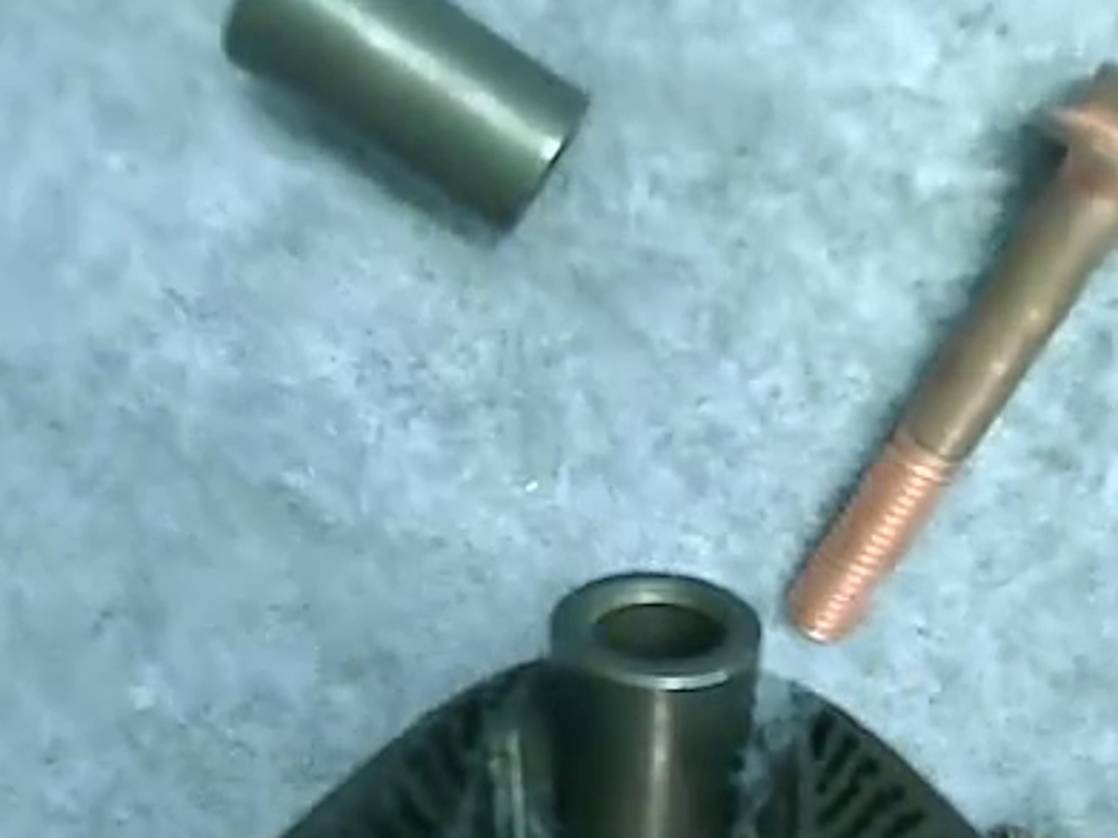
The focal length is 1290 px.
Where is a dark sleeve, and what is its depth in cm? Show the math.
Location: (653, 785)
Edges: (543, 775), (740, 792)
Apparent span = sqrt((740 - 543)**2 + (792 - 775)**2) = 198 px
True span ~ 1.8 cm
Distance = focal length * true span / apparent span = 1290 * 1.8 / 198 = 11.7 cm
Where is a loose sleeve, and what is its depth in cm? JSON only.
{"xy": [407, 72], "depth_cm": 13.1}
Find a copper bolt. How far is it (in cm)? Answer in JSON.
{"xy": [999, 344], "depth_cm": 14.6}
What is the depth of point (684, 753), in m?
0.110
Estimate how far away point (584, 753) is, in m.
0.111
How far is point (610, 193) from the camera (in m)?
0.150
